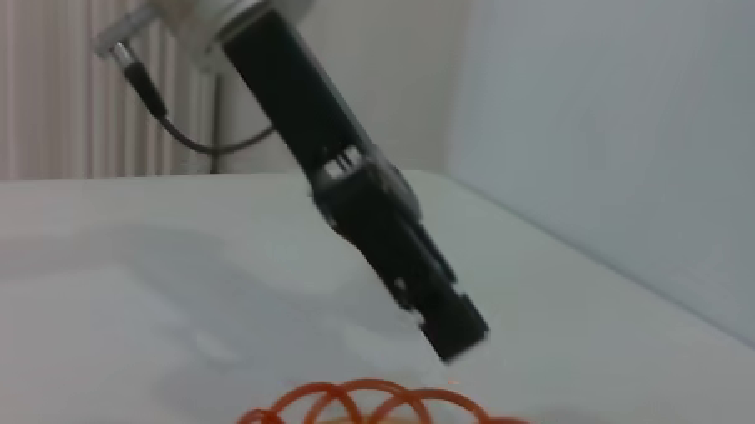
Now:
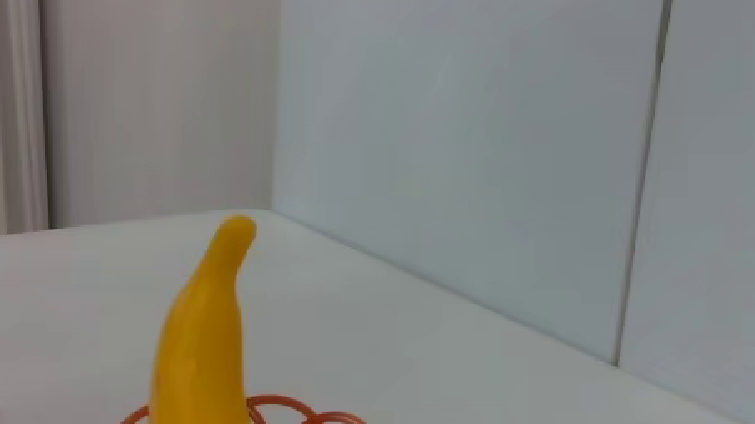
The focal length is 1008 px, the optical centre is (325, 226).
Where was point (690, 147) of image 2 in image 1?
out of view
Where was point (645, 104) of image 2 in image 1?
out of view
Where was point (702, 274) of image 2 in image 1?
out of view
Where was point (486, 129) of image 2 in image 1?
[704, 103]
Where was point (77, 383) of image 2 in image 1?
[234, 338]
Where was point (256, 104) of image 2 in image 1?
[435, 54]
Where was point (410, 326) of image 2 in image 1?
[591, 314]
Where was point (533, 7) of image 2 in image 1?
out of view
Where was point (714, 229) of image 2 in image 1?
out of view
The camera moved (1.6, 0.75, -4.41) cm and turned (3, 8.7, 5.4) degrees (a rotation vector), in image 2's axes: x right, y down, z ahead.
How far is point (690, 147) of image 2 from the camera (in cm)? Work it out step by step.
Match in image 1: out of view, so can't triangulate
Depth: about 55.3 cm
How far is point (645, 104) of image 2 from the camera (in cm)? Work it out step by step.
Match in image 1: out of view, so can't triangulate
Depth: about 57.2 cm
